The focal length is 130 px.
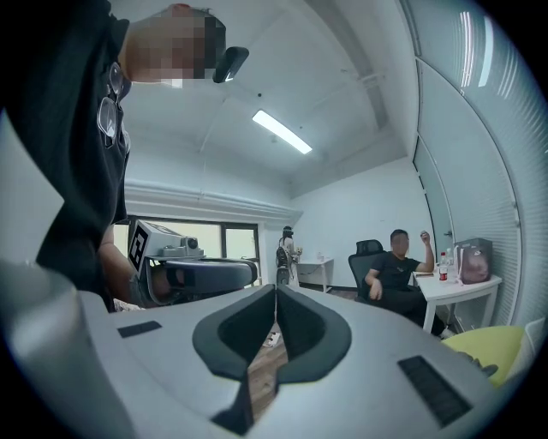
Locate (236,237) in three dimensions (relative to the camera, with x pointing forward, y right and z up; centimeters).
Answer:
(293.2, -91.0, -37.6)

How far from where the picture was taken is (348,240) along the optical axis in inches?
100.92

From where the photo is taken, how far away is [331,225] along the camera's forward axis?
2.87 metres

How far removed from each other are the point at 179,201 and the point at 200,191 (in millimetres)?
455

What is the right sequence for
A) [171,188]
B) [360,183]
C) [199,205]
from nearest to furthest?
[171,188] < [199,205] < [360,183]

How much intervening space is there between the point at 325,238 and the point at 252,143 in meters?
2.74

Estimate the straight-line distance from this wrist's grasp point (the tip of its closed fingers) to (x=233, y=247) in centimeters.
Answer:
293.5

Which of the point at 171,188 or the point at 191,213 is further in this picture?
the point at 191,213

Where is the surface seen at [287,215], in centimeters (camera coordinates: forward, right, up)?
(348.5, 31.1, 14.4)

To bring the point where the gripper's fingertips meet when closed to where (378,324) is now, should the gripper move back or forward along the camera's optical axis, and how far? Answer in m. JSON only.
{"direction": "back", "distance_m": 0.060}

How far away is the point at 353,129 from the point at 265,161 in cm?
226.6

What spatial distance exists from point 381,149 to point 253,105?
2691 millimetres

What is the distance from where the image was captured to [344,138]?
256.0 cm

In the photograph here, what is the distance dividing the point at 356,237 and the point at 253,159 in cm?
300.6

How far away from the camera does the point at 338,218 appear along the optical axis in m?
2.76

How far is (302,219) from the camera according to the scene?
3.49 metres

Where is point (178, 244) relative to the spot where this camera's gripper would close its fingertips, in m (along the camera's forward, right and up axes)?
(0.066, -0.145, 0.016)

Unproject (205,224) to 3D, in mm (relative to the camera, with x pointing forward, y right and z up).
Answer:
(2530, -1470, -68)

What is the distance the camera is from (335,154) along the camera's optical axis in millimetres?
2912

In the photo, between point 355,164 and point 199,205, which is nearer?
point 199,205

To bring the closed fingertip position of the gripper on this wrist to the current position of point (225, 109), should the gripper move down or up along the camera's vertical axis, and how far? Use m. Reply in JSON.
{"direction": "up", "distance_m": 1.906}

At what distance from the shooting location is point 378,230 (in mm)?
2143

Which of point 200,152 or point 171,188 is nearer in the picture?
point 171,188

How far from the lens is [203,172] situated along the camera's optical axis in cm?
224.0

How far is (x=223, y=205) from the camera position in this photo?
2290 millimetres

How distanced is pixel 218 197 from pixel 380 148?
11.259ft

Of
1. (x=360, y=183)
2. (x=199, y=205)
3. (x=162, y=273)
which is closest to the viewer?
(x=162, y=273)
